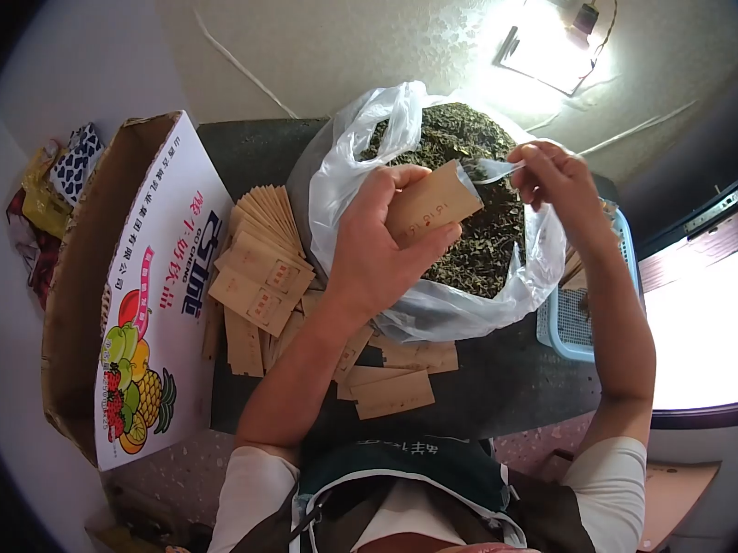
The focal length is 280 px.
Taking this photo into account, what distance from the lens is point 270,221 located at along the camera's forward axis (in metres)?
0.341

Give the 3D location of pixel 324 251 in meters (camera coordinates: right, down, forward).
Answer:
(-0.043, -0.024, 0.274)

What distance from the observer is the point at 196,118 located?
49.0 cm

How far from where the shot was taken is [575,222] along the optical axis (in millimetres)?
200

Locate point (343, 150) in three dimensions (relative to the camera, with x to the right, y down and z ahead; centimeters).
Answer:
(-2.5, -11.6, 24.2)

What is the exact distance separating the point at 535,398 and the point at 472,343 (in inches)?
6.60

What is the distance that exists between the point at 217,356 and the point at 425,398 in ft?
1.011

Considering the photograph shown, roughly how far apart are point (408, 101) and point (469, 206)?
152mm

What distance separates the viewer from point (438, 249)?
0.705 feet

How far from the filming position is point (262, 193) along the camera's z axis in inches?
13.54

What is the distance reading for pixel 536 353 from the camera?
1.353 ft

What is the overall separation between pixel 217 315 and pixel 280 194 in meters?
0.188

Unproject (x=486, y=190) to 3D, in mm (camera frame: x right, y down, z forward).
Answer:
(150, -110, 331)

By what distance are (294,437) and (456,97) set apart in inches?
20.30

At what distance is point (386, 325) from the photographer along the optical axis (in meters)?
0.289

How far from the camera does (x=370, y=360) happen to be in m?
0.391

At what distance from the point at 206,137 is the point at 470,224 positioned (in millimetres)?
572

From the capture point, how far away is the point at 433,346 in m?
0.388
